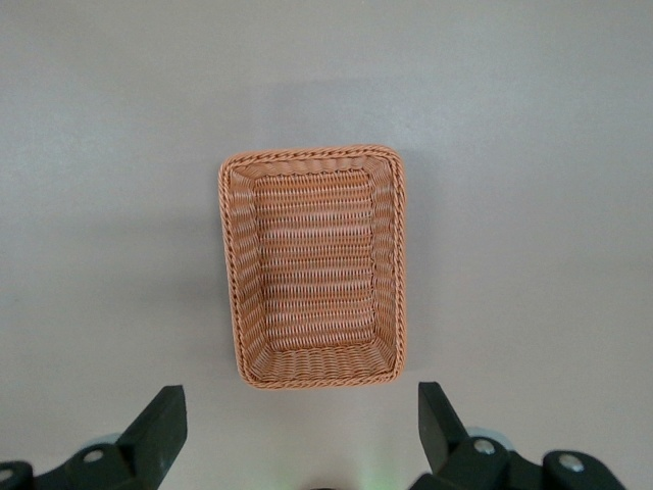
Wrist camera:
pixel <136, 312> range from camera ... 0.62 meters
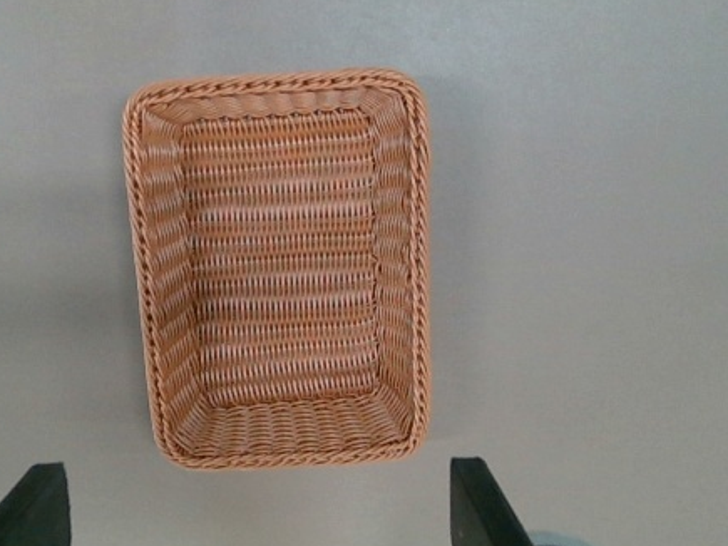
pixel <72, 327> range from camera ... 0.59 meters
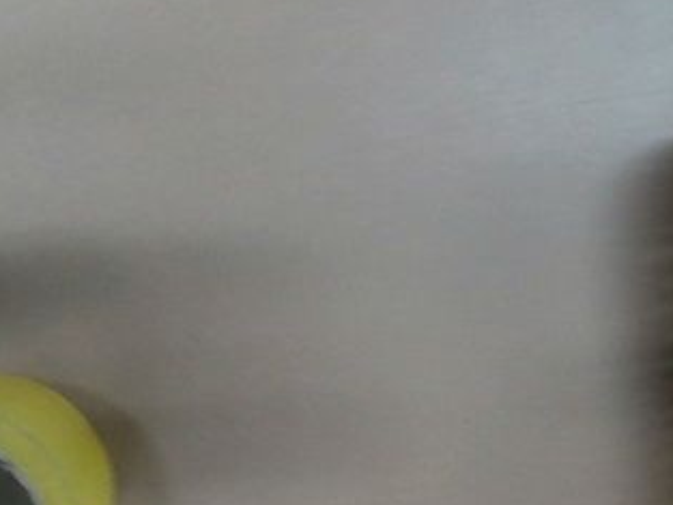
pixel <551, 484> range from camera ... 0.37 meters
